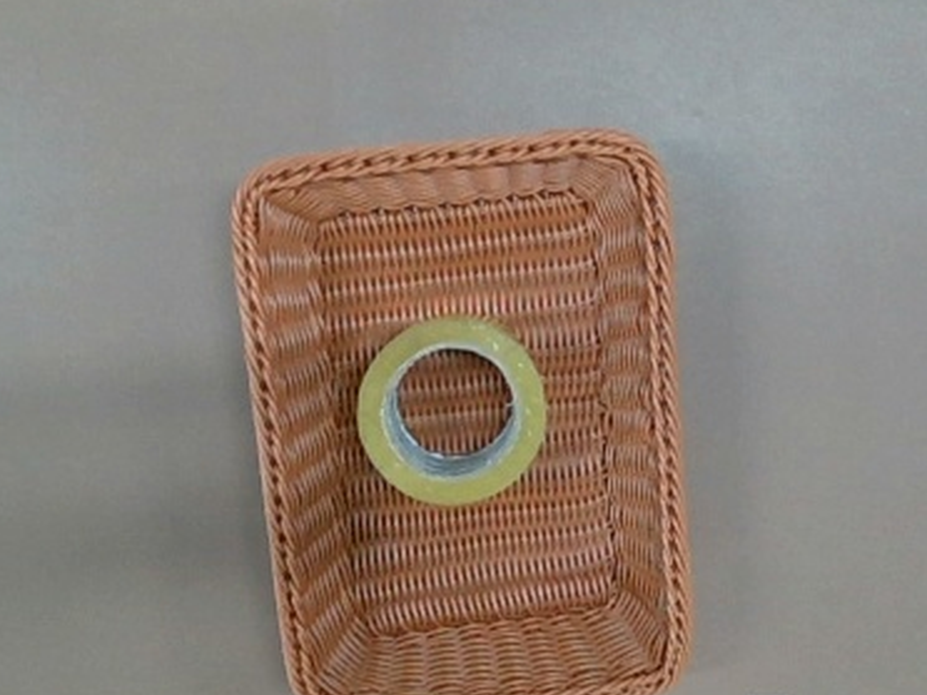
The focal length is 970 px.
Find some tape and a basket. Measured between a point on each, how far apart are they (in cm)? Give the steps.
Tape: at (449, 479), depth ≈ 57.3 cm
Basket: at (537, 596), depth ≈ 63.8 cm
Offset in the image plane ≈ 10.0 cm
Depth offset = 63.8 - 57.3 = 6.5 cm
Straight-line distance = √(offset in the image plane² + depth offset²) = √(10.0² + 6.5²) = 11.9 cm
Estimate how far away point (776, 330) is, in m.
0.609
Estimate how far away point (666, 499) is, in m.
0.569
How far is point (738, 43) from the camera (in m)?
0.582
